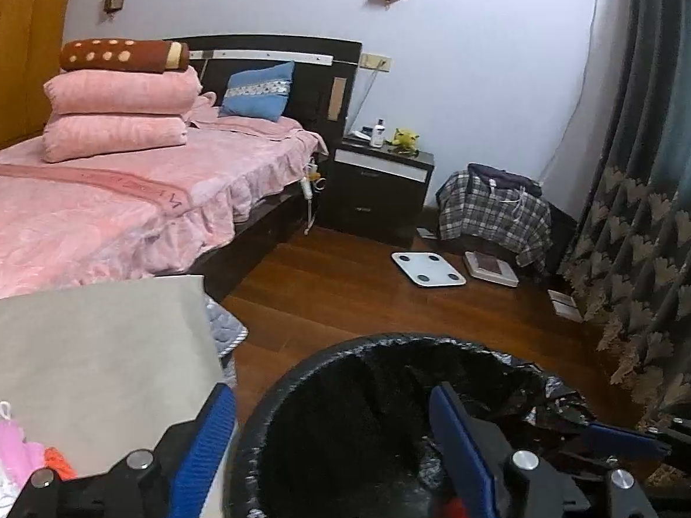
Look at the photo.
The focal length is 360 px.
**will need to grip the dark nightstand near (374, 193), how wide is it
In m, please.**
around 0.496 m

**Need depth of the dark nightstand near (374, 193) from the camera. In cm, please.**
around 171.0 cm

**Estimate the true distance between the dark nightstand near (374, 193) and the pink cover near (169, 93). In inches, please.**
around 41.7 in

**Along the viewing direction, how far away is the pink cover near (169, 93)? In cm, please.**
around 106.1 cm

